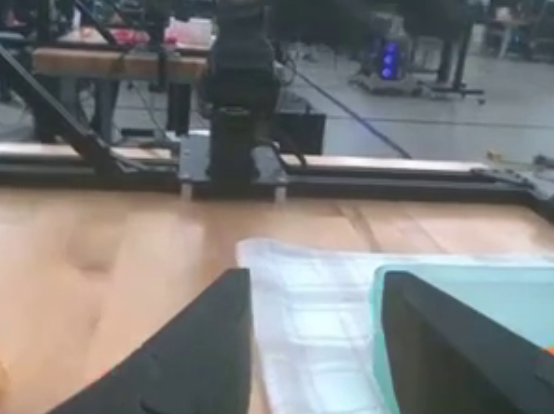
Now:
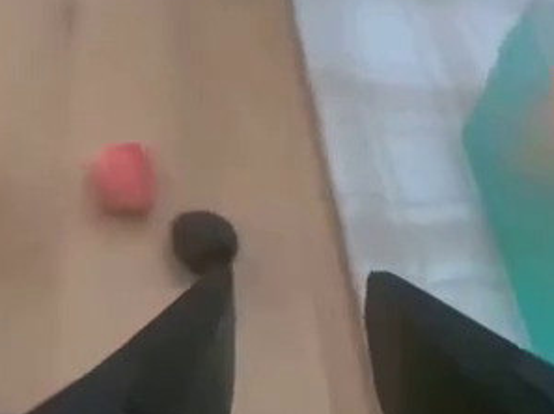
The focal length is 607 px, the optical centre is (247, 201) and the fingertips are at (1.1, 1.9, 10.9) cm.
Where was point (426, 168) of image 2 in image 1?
[345, 391]
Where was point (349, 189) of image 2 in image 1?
[281, 402]
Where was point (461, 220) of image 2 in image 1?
out of view
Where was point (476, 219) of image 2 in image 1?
out of view
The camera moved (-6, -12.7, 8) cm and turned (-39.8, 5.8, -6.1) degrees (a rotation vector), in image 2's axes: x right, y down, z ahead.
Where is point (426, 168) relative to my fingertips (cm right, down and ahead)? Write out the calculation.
Same point in image 1: (345, 391)
Lens distortion: small
Without the rotation = (345, 391) rotated by (39.8, -5.8, 6.1) degrees = (285, -42)
Parallax in y = -42 - 168 = -210 px
Pixels from centre = -42 - 201 = -243 px
Depth = (focal length × move down - pixels from centre × move ahead) / parallax = (607 × (-12.7) - (-243) × 8) / (-210) = (-7708.9 - (-1944)) / (-210) = -5764.9 / (-210) = 27.5 cm
Right of the camera = (x - centre x) × depth / focal length = (426 - 247) × 27.5 / 607 = 8.1 cm
Down from the camera = (y - centre y) × depth / focal length = (168 - 201) × 27.5 / 607 = -1.5 cm
From the fingertips = (right, down, depth) - fingertips = (8.1, -1.5, 27.5) - (1.1, 1.9, 10.9) = (7.0, -3.4, 16.6) cm
Would closing now pinch that exact spot? no
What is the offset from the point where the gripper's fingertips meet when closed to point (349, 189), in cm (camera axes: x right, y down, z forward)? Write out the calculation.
Same point in image 1: (281, 402)
Lens distortion: small
Without the rotation = (281, 402) rotated by (39.8, -5.8, 6.1) degrees = (219, -38)
Parallax in y = -38 - 189 = -227 px
Pixels from centre = -38 - 201 = -239 px
Depth = (focal length × move down - pixels from centre × move ahead) / parallax = (607 × (-12.7) - (-239) × 8) / (-227) = (-7708.9 - (-1912)) / (-227) = -5796.9 / (-227) = 25.5 cm
Right of the camera = (x - centre x) × depth / focal length = (349 - 247) × 25.5 / 607 = 4.3 cm
Down from the camera = (y - centre y) × depth / focal length = (189 - 201) × 25.5 / 607 = -0.5 cm
From the fingertips = (right, down, depth) - fingertips = (4.3, -0.5, 25.5) - (1.1, 1.9, 10.9) = (3.2, -2.4, 14.6) cm
Would closing now pinch that exact spot? no
